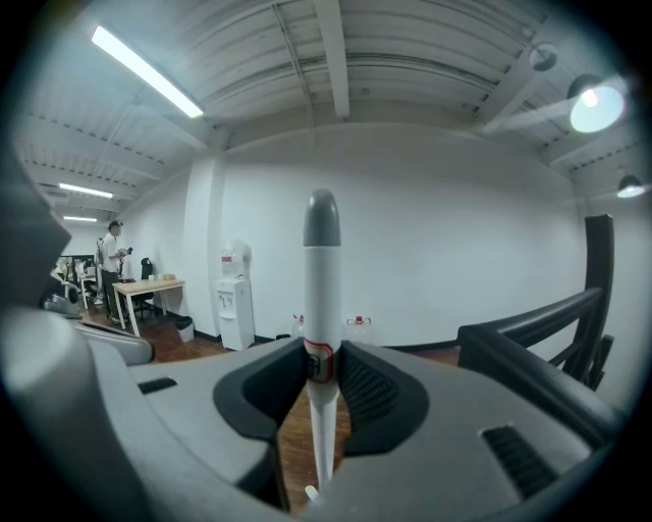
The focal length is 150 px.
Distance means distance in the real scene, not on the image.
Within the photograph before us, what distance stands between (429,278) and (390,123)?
181.7cm

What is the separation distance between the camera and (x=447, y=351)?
1337mm

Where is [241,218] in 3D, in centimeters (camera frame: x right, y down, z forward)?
(-102.3, -49.8, 173.7)

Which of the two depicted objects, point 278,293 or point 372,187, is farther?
point 278,293

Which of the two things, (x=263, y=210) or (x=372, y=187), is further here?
(x=263, y=210)

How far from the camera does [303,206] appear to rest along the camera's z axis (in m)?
1.621

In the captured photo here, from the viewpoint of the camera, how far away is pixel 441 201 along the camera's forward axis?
1.384m

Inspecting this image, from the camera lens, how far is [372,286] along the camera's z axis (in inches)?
60.40

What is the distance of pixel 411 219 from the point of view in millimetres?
1451

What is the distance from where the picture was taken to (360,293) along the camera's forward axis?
5.102ft

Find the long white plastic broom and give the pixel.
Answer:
(322,271)

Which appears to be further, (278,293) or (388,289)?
(278,293)

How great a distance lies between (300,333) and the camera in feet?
4.659

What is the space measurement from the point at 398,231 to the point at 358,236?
1.406 feet

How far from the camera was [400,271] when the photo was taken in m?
1.485

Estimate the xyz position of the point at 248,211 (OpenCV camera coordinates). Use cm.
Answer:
(-93.5, -57.9, 172.1)

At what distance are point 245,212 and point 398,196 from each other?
179.0 centimetres

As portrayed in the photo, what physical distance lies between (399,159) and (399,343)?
2.068m
